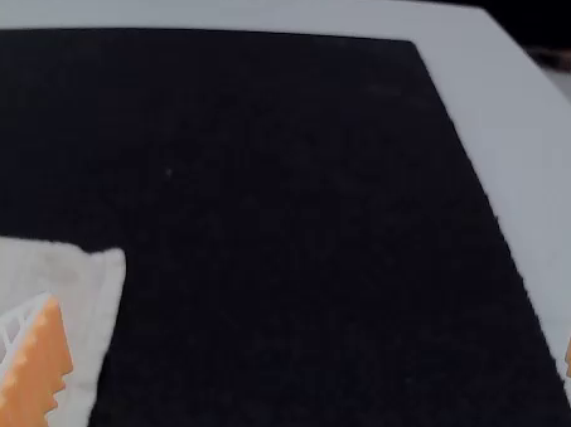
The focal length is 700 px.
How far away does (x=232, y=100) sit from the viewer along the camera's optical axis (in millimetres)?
665

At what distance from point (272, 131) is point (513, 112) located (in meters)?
0.28

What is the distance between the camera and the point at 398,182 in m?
0.55

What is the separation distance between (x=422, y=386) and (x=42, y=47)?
623 mm

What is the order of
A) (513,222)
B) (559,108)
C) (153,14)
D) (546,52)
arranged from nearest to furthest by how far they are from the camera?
(513,222), (559,108), (153,14), (546,52)

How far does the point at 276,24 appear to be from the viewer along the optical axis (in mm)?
906

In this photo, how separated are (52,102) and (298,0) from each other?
1.673ft

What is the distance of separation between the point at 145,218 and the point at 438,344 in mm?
218

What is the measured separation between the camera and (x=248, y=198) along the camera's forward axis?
512 mm

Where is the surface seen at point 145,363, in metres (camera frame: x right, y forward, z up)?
(-0.076, 0.361, -0.081)

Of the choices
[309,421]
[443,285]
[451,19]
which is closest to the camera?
[309,421]

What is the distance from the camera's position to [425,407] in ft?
1.14

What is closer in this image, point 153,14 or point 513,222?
point 513,222

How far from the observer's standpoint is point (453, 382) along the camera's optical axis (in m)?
0.36

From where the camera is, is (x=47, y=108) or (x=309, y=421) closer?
(x=309, y=421)

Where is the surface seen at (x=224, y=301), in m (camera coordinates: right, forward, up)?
(-0.036, 0.412, -0.052)

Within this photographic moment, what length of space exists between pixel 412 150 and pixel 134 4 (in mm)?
557

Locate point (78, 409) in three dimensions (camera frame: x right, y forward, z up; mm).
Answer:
(-105, 324, -99)

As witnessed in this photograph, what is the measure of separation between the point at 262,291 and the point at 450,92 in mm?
418

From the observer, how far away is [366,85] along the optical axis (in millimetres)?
724

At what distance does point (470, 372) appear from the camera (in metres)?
0.37

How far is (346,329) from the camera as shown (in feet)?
1.31

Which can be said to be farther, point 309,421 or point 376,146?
point 376,146
